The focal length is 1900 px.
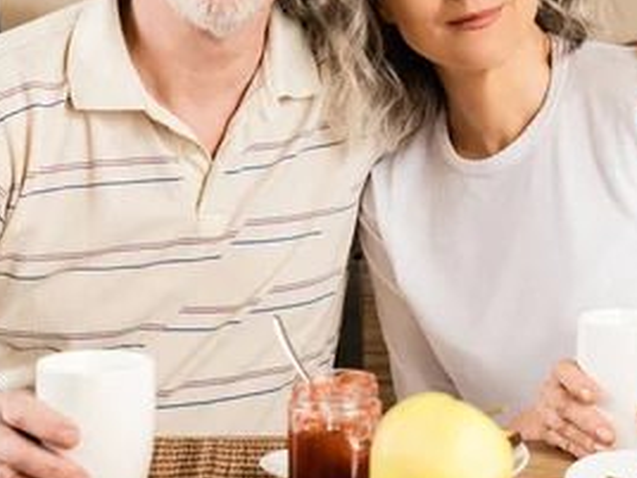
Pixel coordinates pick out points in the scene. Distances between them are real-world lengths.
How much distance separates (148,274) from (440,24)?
39cm

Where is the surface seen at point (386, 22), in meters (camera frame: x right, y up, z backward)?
(0.07, 0.23, -2.05)

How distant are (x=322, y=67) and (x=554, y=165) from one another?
0.91ft

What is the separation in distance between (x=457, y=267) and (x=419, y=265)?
0.13 ft

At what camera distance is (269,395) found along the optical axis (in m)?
1.99

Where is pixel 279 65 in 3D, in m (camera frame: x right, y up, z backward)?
(-0.04, 0.18, -2.01)

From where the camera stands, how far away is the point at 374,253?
2050mm

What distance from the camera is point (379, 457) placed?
3.81ft

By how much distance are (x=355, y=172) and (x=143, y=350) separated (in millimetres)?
294

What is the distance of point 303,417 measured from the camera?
1.36 meters

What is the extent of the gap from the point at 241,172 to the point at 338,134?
12cm

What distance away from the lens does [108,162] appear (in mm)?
1925

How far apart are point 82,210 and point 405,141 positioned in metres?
0.37

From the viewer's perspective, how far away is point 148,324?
1.96 meters

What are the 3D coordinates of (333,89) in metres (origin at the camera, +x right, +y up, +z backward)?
(0.02, 0.16, -2.03)

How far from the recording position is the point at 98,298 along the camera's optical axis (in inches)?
76.7

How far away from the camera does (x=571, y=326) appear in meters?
1.94

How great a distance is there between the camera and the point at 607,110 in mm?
1981
